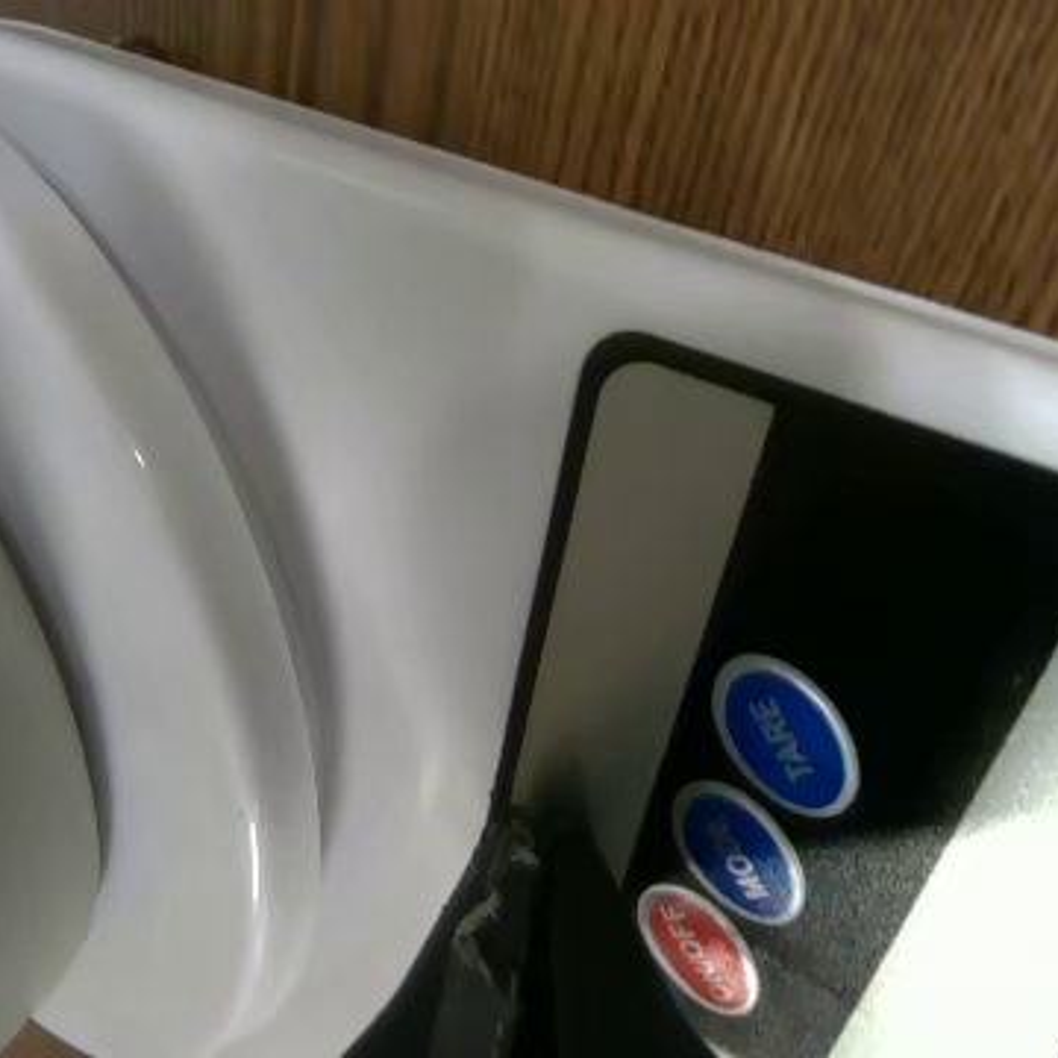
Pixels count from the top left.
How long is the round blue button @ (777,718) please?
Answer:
1.5 cm.
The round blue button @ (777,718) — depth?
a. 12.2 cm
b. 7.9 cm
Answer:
b.
